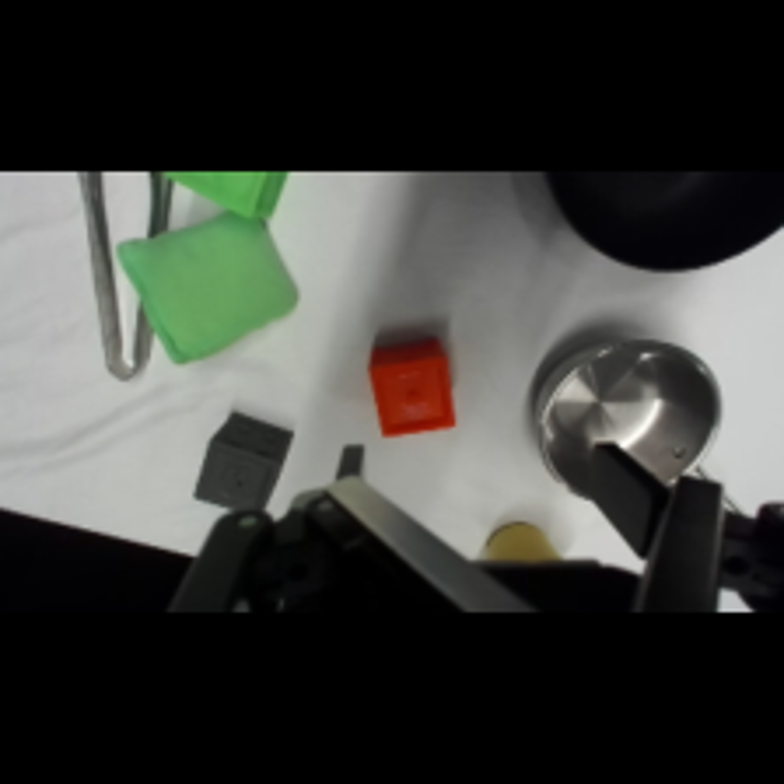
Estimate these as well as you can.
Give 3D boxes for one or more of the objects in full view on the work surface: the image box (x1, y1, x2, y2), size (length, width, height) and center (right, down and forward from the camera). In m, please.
1. red cube: [371, 340, 455, 438], [0.061, 0.056, 0.051], [0.016, -0.007, 0.333] m
2. silver metal pot: [536, 340, 721, 497], [0.132, 0.120, 0.050], [0.179, 0.016, 0.342] m

